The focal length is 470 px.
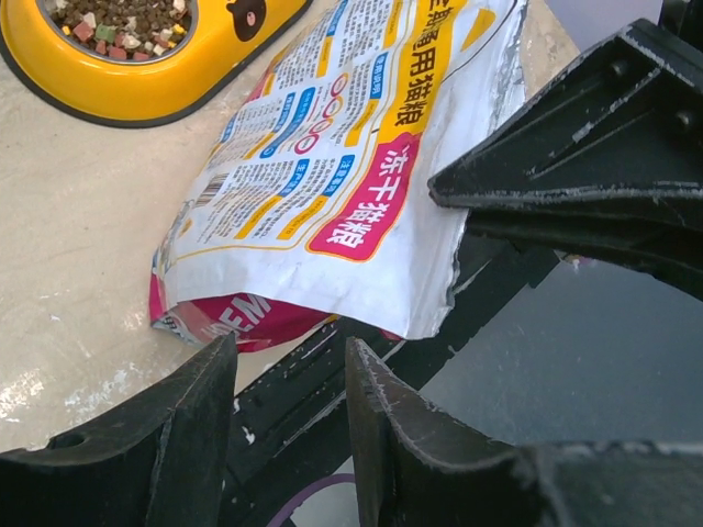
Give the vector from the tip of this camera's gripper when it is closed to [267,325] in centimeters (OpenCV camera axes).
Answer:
(-3.5, 1.4, 15.1)

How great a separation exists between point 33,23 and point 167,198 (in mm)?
180

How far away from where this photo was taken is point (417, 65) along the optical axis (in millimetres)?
260

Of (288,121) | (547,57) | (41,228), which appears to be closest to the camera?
(288,121)

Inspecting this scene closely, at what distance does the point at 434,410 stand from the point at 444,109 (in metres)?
0.162

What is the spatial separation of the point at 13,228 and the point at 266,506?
0.316 meters

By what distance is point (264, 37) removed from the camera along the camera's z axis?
50.6 cm

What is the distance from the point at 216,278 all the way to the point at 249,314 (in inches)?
2.18

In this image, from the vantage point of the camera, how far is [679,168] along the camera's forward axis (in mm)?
150

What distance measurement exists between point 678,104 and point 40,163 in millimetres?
443

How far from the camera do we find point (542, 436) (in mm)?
535

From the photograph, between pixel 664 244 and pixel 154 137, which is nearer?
pixel 664 244

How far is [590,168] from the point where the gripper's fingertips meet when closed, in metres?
0.114

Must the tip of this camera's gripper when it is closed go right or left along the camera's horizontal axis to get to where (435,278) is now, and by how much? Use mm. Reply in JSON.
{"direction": "right", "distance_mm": 50}

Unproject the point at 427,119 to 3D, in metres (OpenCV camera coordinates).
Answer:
(0.036, -0.069, 0.228)

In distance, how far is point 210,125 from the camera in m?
0.468

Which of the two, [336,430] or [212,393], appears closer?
[212,393]

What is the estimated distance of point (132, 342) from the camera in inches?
15.22

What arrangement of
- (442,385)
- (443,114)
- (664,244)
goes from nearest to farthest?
(664,244) < (443,114) < (442,385)

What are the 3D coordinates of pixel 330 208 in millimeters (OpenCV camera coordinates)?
(-11, -27, 230)

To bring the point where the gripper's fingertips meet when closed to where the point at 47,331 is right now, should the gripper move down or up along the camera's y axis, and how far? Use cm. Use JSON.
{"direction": "down", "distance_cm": 2.9}

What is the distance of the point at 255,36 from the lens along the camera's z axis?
1.624 ft

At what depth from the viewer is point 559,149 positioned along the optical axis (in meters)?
0.167

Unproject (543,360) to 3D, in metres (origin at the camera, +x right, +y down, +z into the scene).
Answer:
(0.221, 0.113, 0.563)

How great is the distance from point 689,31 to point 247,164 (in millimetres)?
238

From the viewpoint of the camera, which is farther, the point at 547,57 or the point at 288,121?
the point at 547,57

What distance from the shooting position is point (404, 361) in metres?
0.486
